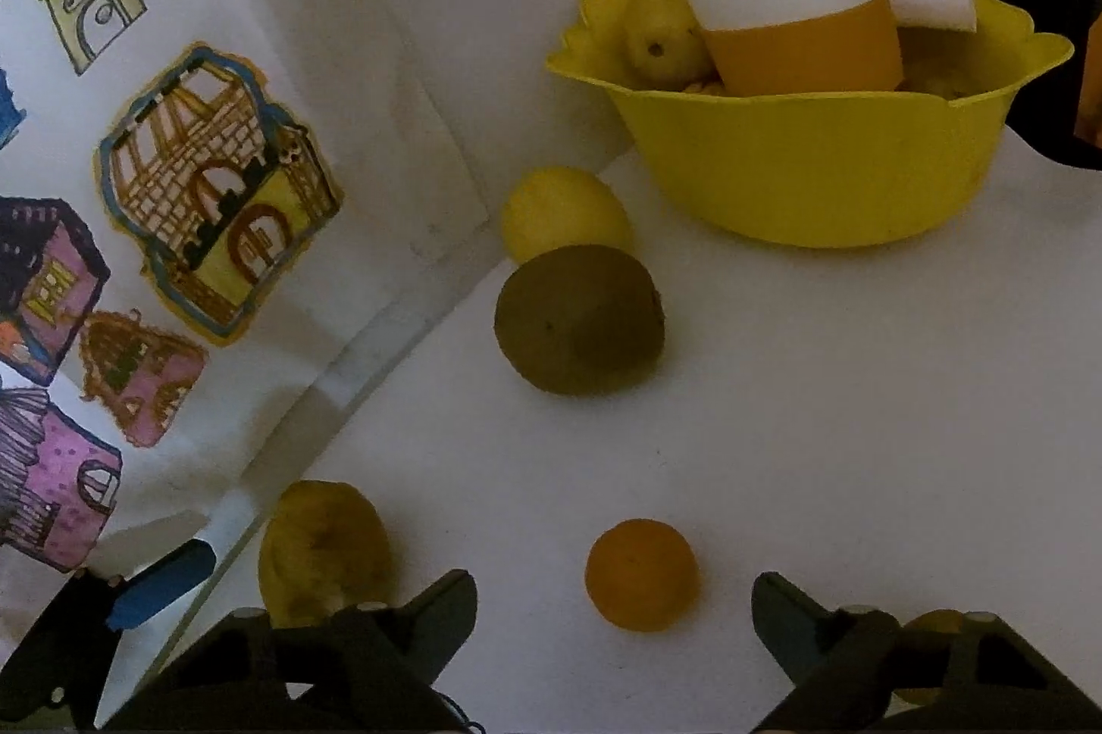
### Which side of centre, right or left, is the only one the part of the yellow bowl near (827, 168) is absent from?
Left

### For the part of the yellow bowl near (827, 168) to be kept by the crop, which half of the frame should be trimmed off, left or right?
Left

